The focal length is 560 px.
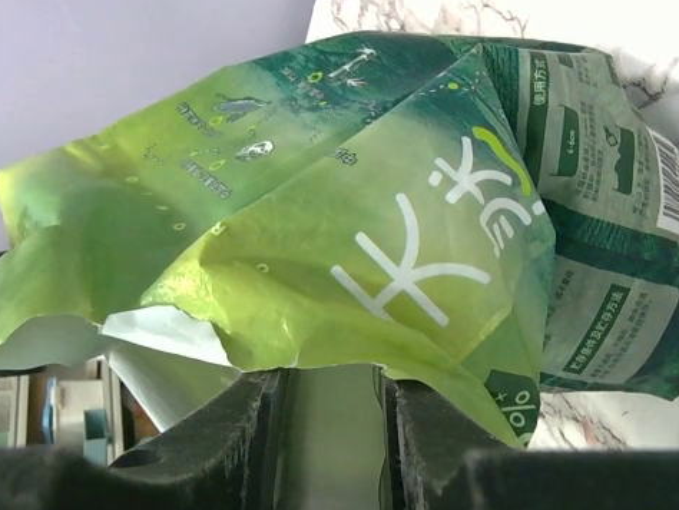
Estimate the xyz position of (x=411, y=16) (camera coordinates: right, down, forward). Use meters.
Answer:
(0.051, -0.167, 0.398)

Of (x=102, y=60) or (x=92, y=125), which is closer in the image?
(x=102, y=60)

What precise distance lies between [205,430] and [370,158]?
8.4cm

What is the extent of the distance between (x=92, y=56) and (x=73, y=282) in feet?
1.65

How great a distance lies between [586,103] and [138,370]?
17.1cm

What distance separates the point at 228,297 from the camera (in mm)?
119

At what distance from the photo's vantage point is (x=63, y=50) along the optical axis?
55.5cm

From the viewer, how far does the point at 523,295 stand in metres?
0.14

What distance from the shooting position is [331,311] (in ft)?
0.39

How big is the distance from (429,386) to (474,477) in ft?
0.24

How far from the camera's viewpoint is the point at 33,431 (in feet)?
6.87

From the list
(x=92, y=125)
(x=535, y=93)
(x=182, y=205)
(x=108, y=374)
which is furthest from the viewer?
(x=108, y=374)

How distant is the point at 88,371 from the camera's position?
2326 millimetres

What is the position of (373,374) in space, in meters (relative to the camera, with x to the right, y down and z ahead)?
(0.007, 0.024, 0.113)

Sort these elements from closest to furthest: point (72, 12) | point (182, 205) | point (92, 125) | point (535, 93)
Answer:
point (182, 205)
point (535, 93)
point (72, 12)
point (92, 125)

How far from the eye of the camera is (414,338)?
118 millimetres

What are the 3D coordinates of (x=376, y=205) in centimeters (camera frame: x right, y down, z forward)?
(0.9, -1.2, 13.8)

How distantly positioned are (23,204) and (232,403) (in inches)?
4.44

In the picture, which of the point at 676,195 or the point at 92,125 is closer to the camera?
the point at 676,195

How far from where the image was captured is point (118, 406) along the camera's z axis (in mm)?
2204

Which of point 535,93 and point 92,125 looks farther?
point 92,125

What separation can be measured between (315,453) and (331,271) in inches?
1.63

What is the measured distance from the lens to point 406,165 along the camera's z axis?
14.5 centimetres
